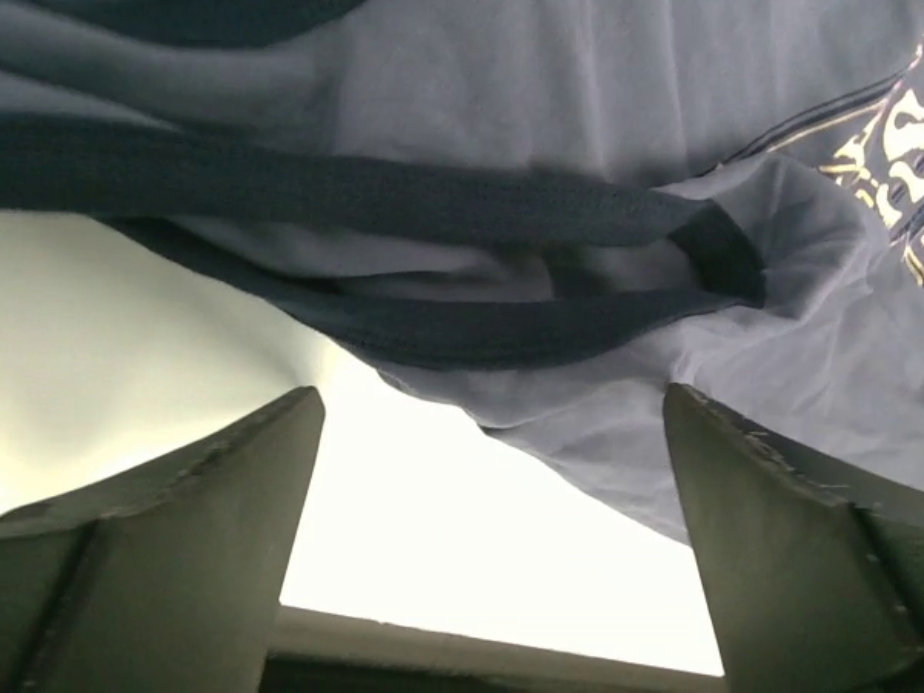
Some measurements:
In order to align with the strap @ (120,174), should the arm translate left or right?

Left

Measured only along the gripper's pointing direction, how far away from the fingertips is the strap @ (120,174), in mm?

Around 6 millimetres

